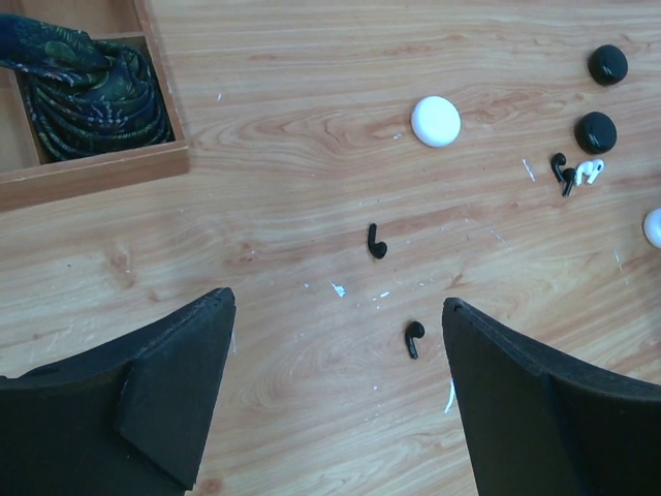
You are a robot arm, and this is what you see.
1. Is pixel (224, 84) out past 0.15 m from the camera?
yes
2. Roughly how far is pixel (414, 126) from pixel (537, 315) in the actual scene?
0.223 m
3. Say which is nearer to the lens: pixel (147, 168) or pixel (414, 126).
pixel (147, 168)
4. So how far away from us is pixel (226, 461) in this picture?
0.292 m
5. Could you tell me how far apart pixel (224, 84) and pixel (26, 222) really are?
0.184 m
6. Does pixel (26, 222) appear closer to the camera than pixel (537, 315) in this picture?
yes
7. Distance from pixel (147, 168) to pixel (226, 461)?
0.219 m
